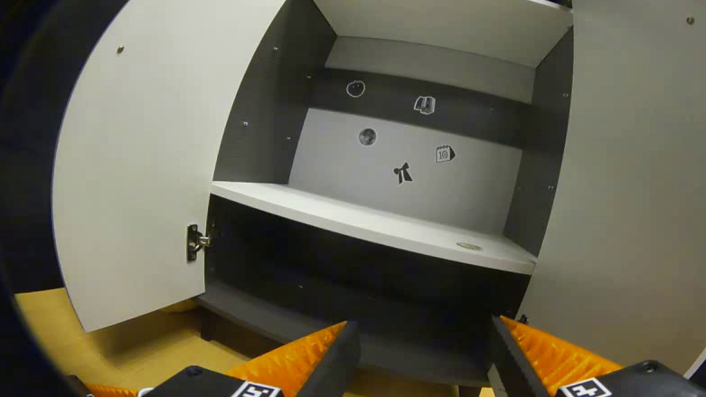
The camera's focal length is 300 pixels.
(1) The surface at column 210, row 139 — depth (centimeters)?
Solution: 38cm
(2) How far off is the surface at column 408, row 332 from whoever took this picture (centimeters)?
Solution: 46cm
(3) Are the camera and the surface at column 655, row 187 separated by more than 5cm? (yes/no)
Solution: yes
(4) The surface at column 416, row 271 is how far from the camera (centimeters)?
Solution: 58cm
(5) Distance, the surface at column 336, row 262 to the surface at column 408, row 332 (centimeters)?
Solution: 23cm
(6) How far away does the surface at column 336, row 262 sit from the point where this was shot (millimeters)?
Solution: 622mm
